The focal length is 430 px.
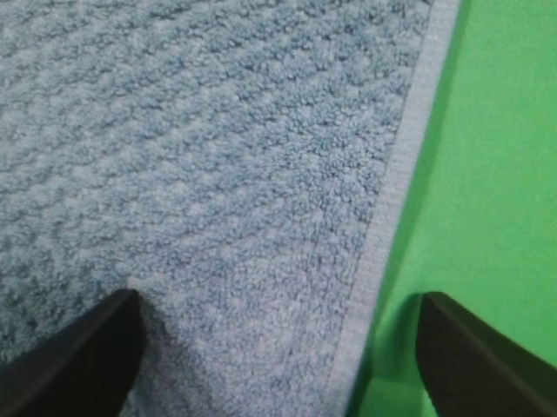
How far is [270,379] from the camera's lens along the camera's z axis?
12.3 centimetres

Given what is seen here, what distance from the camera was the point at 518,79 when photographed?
0.120 m

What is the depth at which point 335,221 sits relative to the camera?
12.1cm

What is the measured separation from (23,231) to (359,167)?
0.317 feet

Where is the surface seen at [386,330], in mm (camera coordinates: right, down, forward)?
(31, 38, 123)

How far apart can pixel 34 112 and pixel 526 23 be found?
0.139m

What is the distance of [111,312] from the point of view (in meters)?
0.100

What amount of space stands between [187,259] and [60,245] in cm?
3.6

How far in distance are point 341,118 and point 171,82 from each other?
0.160 ft

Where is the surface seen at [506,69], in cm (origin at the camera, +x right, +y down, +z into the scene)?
(6.3, -3.6, 12.0)

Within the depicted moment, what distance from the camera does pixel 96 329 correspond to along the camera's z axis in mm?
93

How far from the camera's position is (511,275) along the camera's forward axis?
4.80 inches

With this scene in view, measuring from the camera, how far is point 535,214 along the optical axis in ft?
0.397

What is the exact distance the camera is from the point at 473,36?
0.391 ft

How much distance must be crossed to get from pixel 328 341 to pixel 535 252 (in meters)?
0.063

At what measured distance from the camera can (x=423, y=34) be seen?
0.119 meters

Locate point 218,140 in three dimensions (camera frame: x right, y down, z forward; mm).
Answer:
(-17, -16, 121)

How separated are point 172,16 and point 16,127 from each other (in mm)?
54
